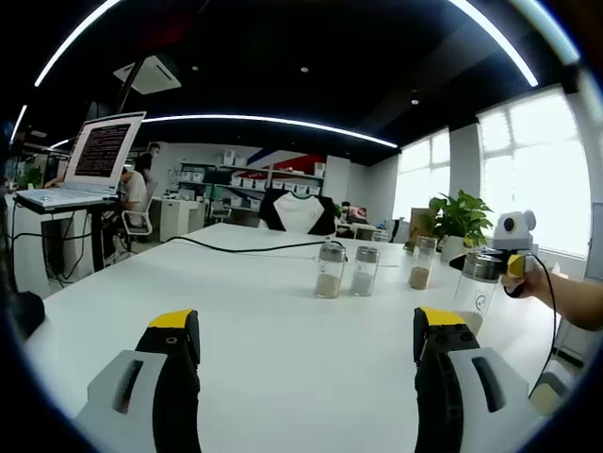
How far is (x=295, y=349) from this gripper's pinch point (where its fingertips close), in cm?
10.4

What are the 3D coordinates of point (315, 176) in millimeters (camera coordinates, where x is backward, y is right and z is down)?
(-5011, 187, -1249)

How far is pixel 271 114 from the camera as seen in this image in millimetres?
3493

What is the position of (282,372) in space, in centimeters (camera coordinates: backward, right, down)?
(-14.6, -2.4, 13.7)

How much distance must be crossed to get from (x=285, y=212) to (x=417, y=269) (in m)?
0.906

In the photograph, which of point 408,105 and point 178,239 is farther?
point 408,105

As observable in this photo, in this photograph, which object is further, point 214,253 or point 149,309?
point 214,253

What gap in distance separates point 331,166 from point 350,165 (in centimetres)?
54.2

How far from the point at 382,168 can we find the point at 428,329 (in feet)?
16.649

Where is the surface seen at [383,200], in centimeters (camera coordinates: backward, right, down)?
(-437.2, 177.2, -56.0)

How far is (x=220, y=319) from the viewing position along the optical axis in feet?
0.702

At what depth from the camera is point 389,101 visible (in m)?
2.448

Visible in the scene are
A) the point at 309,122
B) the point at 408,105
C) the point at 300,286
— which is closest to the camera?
the point at 300,286

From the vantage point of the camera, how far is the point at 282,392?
121 millimetres

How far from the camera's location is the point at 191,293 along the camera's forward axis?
255 mm

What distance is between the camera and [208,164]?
461.6 cm

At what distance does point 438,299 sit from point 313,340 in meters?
0.303

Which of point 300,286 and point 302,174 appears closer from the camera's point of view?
point 300,286

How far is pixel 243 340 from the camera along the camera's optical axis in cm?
18.4

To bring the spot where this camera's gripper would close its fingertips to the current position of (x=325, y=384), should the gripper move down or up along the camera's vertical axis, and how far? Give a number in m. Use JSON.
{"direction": "down", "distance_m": 0.093}

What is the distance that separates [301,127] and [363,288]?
14.730ft

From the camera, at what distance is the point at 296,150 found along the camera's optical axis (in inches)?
201.03

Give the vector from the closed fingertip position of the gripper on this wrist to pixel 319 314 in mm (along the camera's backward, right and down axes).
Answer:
(-147, 20, 82)

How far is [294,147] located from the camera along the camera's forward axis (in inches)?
199.81

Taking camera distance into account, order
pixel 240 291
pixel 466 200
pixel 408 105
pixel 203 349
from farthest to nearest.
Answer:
1. pixel 408 105
2. pixel 466 200
3. pixel 240 291
4. pixel 203 349

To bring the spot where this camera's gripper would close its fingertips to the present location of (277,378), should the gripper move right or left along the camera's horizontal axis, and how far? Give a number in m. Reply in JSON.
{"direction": "left", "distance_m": 0.025}

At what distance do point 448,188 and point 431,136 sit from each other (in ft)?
3.770
